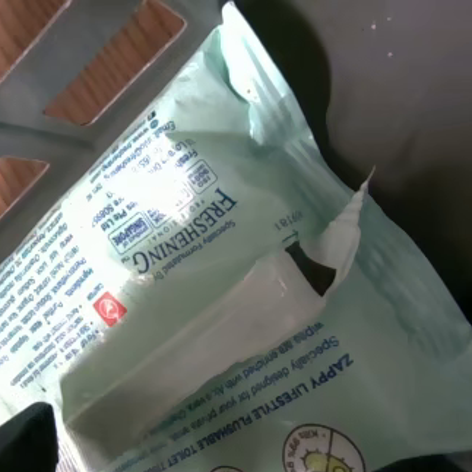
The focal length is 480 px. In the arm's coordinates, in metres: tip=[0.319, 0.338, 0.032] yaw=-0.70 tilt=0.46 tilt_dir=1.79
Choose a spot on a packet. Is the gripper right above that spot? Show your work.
Packet: pixel (374, 387)
Where the gripper would land: (196, 431)
Error right in the picture ≈ 0.033 m
Error up in the picture ≈ 0.018 m
Picture right, in the arm's axes = (cos(yaw), sin(yaw)) = (cos(-0.70), sin(-0.70)) = (0.765, -0.644)
Picture up, in the arm's axes = (-sin(yaw), cos(yaw)) = (0.644, 0.765)
Move = error right × picture right + error up × picture up = 0.033 × (0.765, -0.644) + 0.018 × (0.644, 0.765) = (0.037, -0.007) m
Goal = tip + move = (0.319, 0.338) + (0.037, -0.007) = (0.356, 0.331) m
Distance to move = √(0.037² + (-0.007)²) = 0.038 m
Lined up (within 0.02 m)? 0.038 ≥ 0.02, so no
